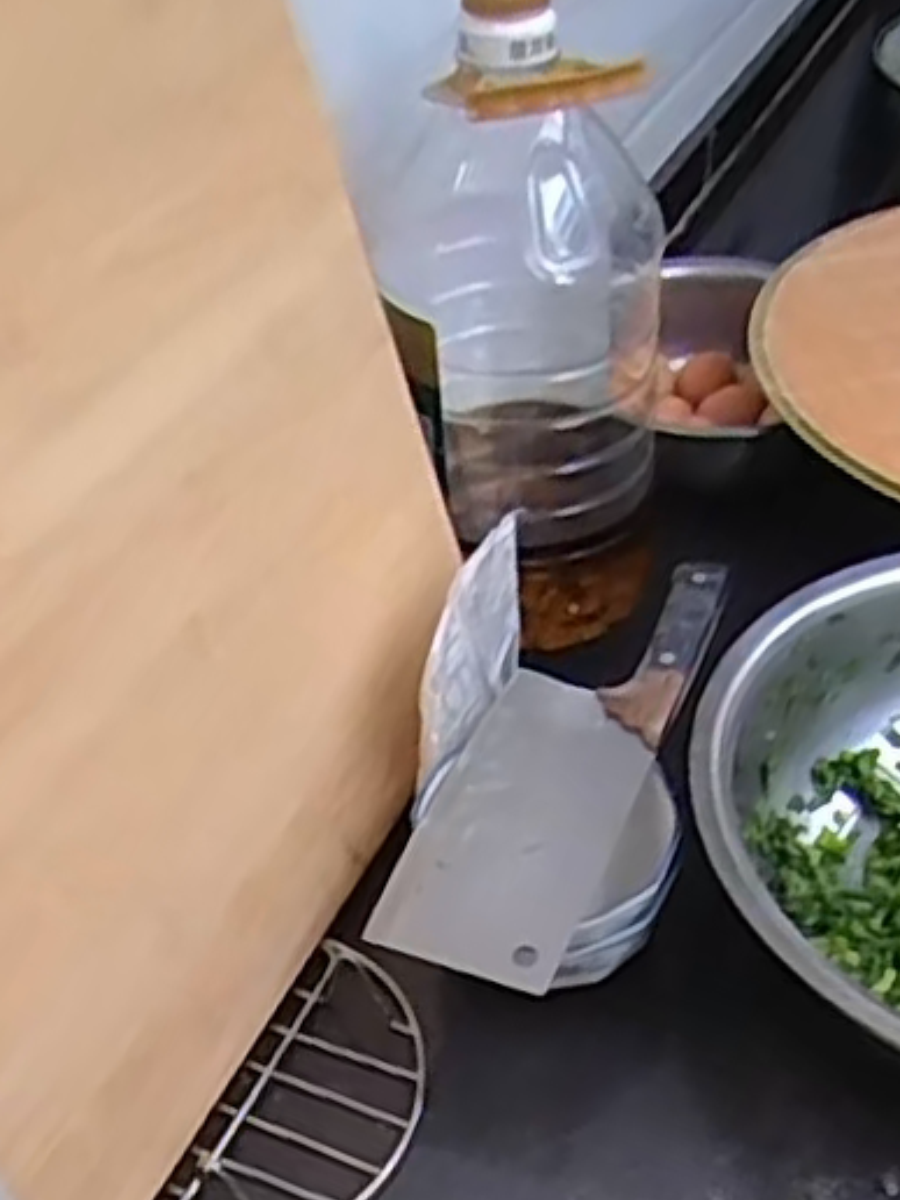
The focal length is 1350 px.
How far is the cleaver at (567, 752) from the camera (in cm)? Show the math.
Edge pixels: (697, 562), (501, 987)
Real span ≈ 22.8 cm
Span in the image = √((697 - 501)² + (987 - 562)²) = 468 px
Distance = focal length · real span / span in the image = 1350 · 22.8 / 468 = 65.8 cm
